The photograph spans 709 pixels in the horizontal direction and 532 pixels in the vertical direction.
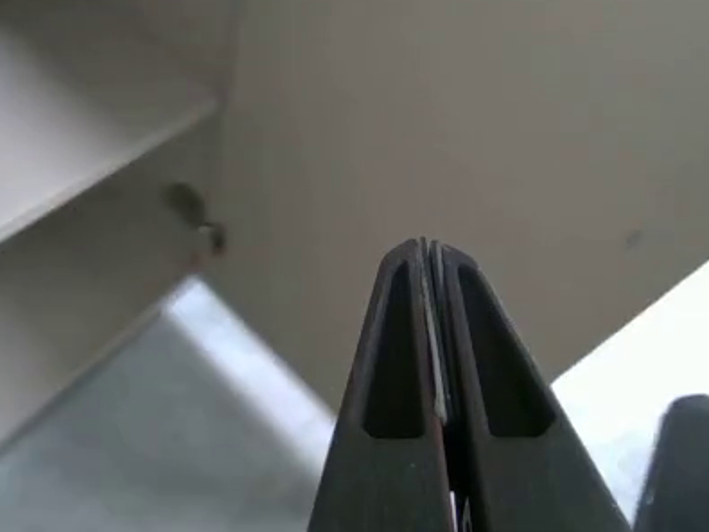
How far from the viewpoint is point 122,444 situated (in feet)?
2.446

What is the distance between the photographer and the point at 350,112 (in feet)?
1.763

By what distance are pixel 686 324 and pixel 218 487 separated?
0.914 meters

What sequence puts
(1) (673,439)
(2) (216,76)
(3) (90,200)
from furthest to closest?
1. (3) (90,200)
2. (2) (216,76)
3. (1) (673,439)

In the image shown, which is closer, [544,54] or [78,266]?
[544,54]

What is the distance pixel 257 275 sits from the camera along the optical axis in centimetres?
74.9

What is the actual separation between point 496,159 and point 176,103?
0.302 meters

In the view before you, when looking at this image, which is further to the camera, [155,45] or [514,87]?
[155,45]

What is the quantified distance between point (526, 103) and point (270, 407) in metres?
0.577

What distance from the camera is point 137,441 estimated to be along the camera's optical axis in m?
0.753

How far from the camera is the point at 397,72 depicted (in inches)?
19.46

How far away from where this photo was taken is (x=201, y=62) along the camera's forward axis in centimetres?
57.6

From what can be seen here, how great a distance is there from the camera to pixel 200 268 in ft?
2.587

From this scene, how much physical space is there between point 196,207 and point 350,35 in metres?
0.320

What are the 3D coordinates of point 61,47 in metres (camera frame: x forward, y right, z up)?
(0.562, -0.270, 0.201)

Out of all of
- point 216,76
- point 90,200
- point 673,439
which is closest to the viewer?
point 673,439

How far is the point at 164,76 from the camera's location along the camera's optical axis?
0.582 m

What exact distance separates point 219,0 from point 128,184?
32.1cm

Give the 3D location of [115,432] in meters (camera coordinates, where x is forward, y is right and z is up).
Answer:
(0.751, -0.302, -0.212)

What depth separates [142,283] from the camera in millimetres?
758

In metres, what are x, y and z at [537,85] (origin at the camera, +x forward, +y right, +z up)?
(0.430, 0.136, 0.133)

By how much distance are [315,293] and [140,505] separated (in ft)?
1.095
